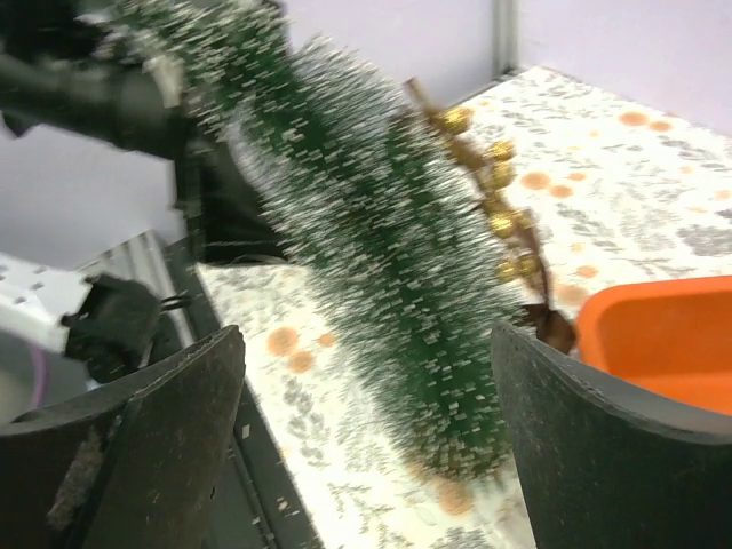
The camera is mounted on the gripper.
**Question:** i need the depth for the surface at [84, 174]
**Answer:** approximately 63.4 cm

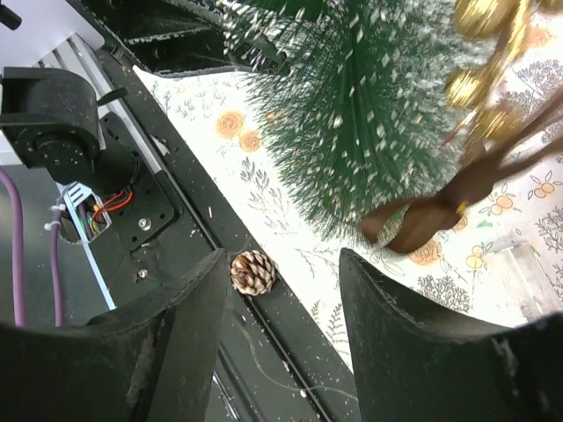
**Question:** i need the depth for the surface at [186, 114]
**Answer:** approximately 43.4 cm

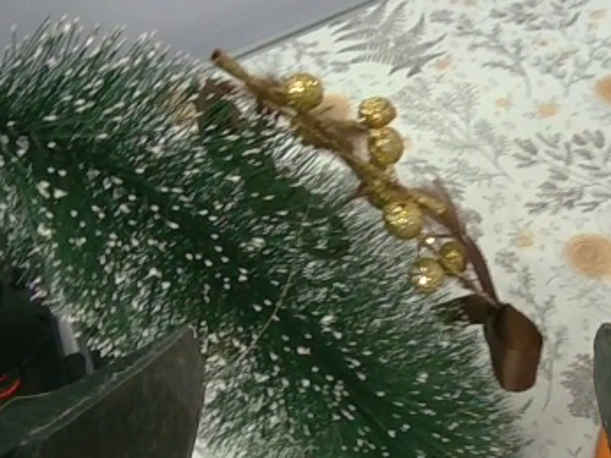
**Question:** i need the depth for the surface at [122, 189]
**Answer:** approximately 19.2 cm

